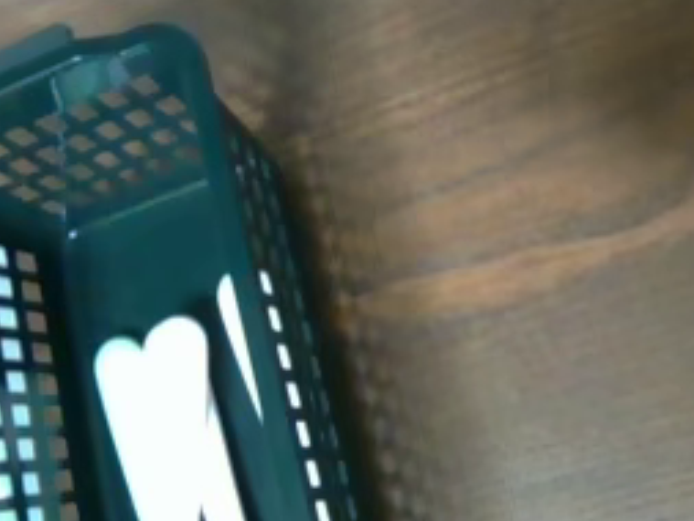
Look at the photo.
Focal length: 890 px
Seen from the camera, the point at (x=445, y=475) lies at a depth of 11.8 inches.
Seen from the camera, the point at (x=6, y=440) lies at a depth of 12.1 inches.
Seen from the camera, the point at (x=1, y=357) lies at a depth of 12.6 inches.
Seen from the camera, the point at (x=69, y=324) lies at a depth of 14.0 inches.
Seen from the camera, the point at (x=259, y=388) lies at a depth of 10.0 inches.
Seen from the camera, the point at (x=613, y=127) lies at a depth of 11.9 inches.
